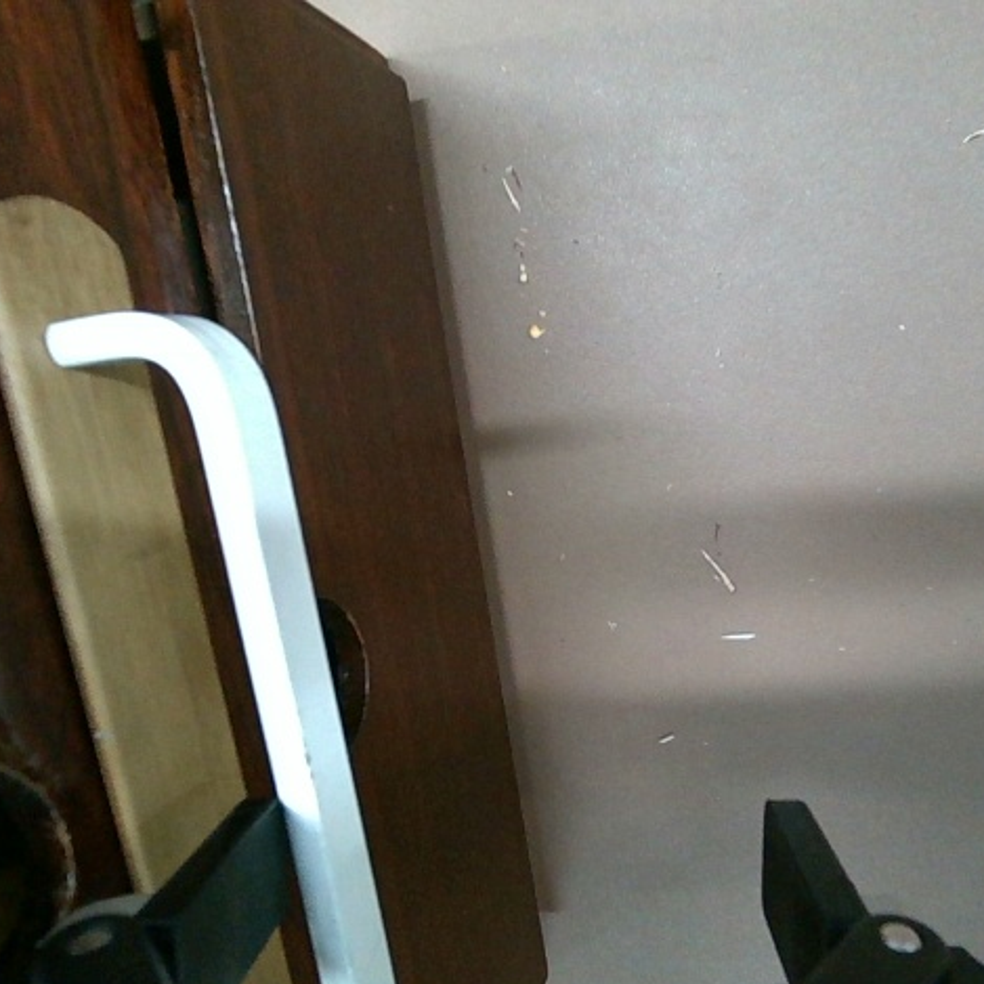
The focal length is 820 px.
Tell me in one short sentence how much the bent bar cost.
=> I can't tell what the bent bar cost from a photo.
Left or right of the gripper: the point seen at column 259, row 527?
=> left
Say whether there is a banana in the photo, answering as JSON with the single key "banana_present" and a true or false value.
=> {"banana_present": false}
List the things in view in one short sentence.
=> A bent white bar, dark brown wooden pieces, a light wooden strip, a grey surface with small bits of debris, and two black gripper fingers are in view.
